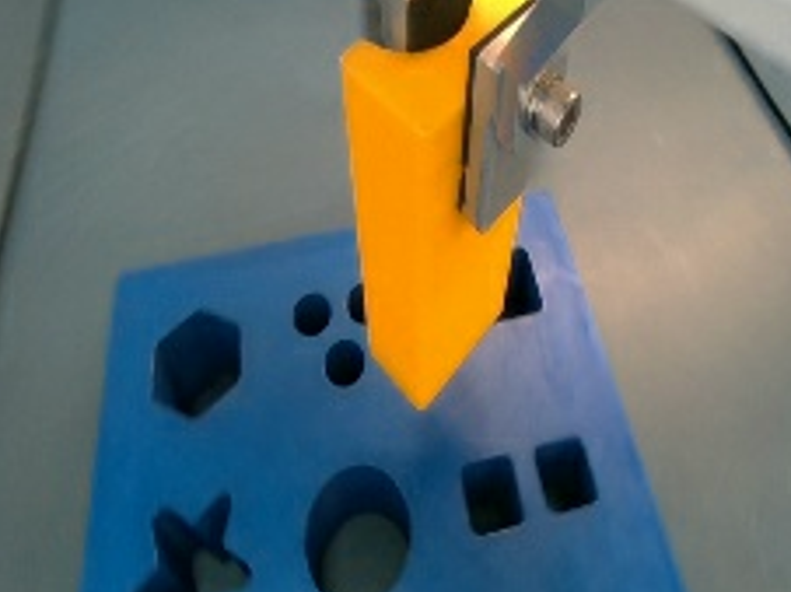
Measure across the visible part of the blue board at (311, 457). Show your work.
Real span ≈ 22.8 cm
Opposite edges: (99, 457), (635, 457)
Apparent span = 635 - 99 = 536 px
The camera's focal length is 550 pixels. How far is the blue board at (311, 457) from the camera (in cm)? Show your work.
Distance = focal length × real span / apparent span = 550 × 22.8 / 536 = 23.4 cm
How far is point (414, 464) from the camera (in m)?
0.23
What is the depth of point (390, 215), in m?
0.15
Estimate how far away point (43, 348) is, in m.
0.31
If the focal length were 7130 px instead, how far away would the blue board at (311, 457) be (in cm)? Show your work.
Distance = focal length × real span / apparent span = 7130 × 22.8 / 536 = 303.3 cm
